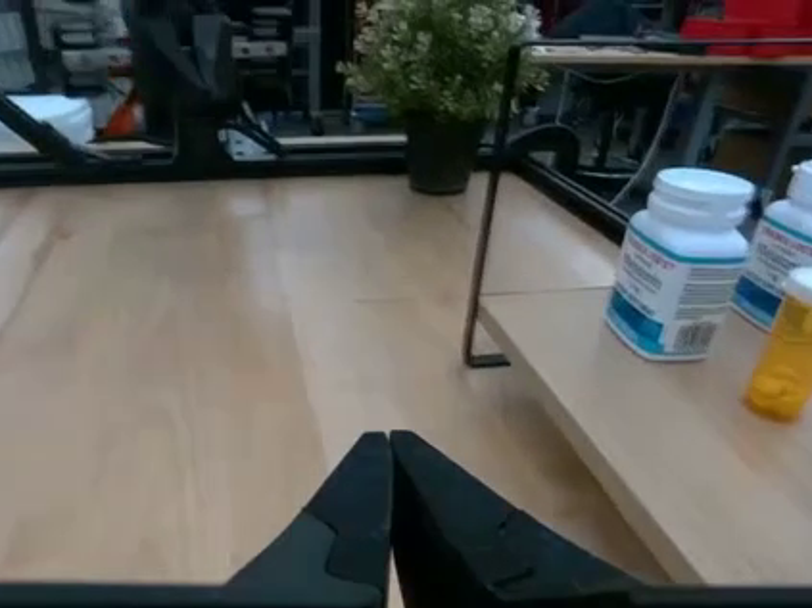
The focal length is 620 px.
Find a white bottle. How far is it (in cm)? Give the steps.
Pixel: (682, 246)
Endpoints: (656, 360), (703, 170)
Span in the image = √((703 − 656)² + (360 − 170)²) = 196 px
Physical span ≈ 8.9 cm
Depth = focal length × physical span / span in the image = 620 × 8.9 / 196 = 28.2 cm
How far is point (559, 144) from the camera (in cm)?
73.9
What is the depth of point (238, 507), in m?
0.281
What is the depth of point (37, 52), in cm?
245.2
